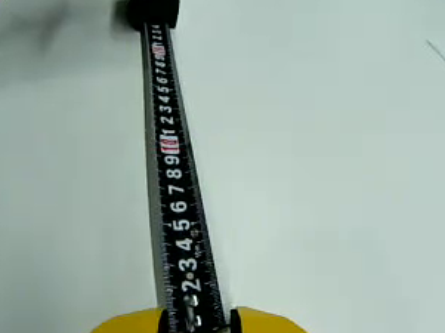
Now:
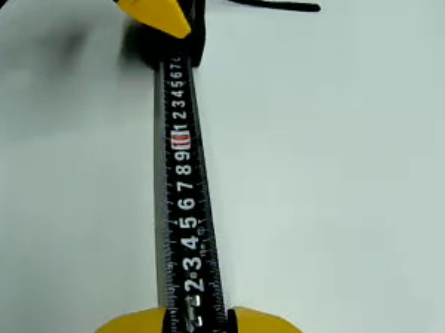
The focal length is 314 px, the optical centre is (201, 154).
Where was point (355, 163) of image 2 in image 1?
[314, 92]
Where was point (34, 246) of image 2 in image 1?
[44, 164]
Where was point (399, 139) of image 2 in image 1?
[355, 77]
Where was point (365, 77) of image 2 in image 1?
[323, 33]
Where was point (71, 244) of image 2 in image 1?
[76, 158]
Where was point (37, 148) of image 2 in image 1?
[45, 94]
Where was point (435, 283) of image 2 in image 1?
[399, 186]
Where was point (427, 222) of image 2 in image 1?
[385, 138]
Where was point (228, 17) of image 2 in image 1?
out of view
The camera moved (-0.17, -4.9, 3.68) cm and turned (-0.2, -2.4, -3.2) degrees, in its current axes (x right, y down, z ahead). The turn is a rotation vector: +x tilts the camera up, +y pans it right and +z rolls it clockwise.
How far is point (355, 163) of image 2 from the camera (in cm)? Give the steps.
Same point in image 1: (314, 92)
Lens distortion: too large to triangulate
Estimated depth ~ 18.8 cm
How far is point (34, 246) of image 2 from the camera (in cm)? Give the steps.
Same point in image 1: (44, 164)
Lens distortion: too large to triangulate
Estimated depth ~ 14.6 cm
